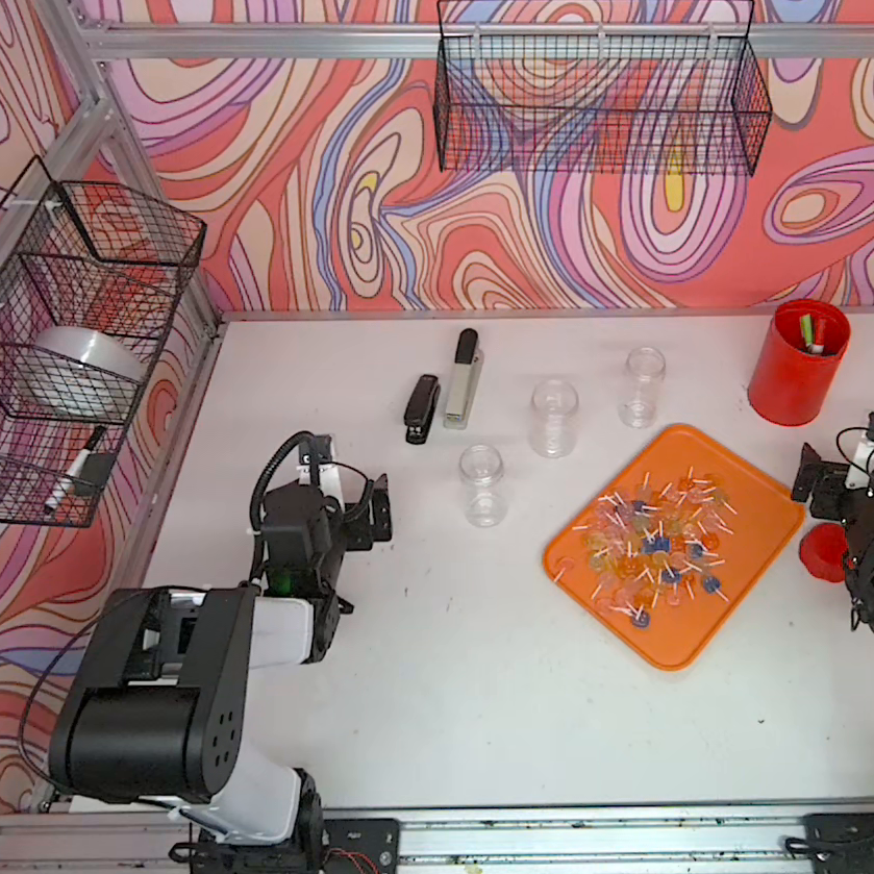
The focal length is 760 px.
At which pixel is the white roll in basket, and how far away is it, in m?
(64, 369), 0.711 m
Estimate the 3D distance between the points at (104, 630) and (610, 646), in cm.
55.6
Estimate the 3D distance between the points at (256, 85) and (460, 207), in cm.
31.1
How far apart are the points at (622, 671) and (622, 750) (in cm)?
8.2
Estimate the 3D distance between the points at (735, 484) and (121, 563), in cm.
82.0
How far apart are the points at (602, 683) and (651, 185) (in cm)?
67.7
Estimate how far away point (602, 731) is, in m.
0.840
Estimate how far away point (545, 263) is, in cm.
120.1
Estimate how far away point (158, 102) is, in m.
0.978
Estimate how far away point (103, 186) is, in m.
0.830
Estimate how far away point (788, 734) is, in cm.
83.5
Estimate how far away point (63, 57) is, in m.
0.895
